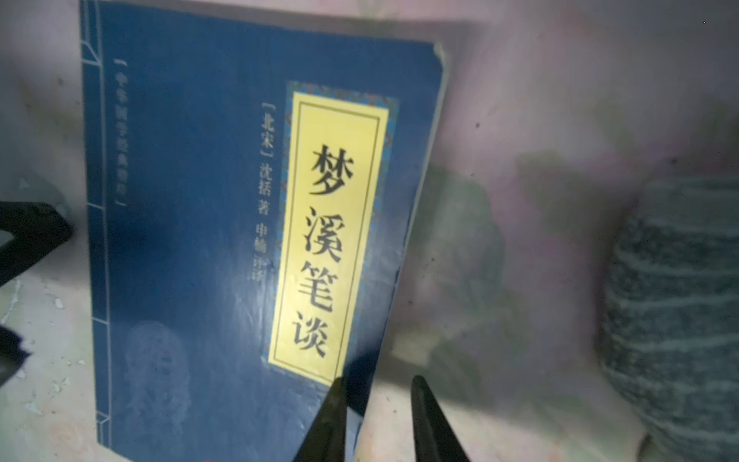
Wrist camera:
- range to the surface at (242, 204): 94 mm
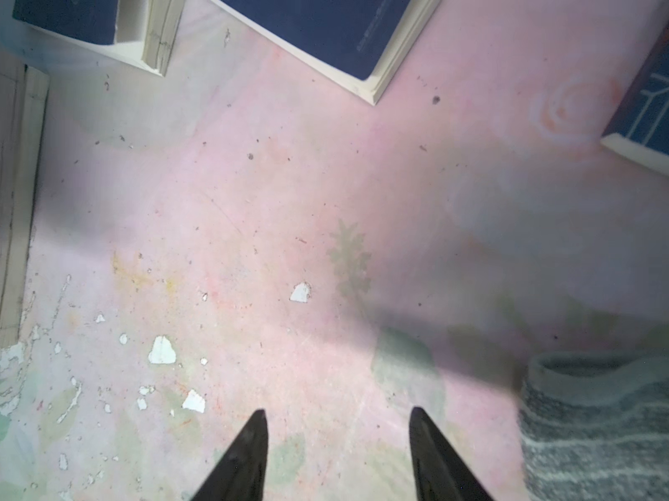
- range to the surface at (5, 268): 191 mm
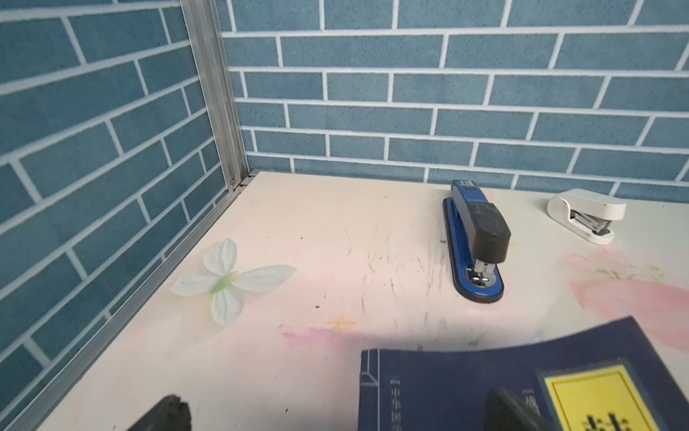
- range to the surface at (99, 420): 203 mm
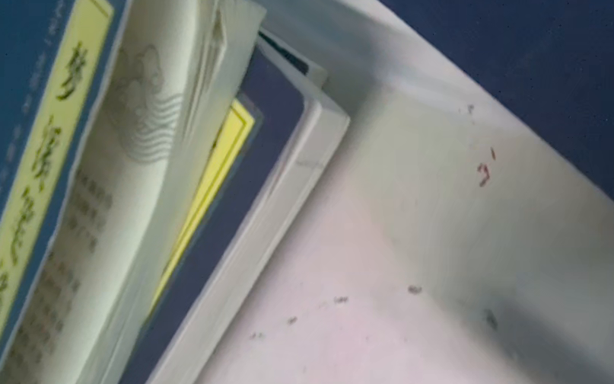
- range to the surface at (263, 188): 133 mm
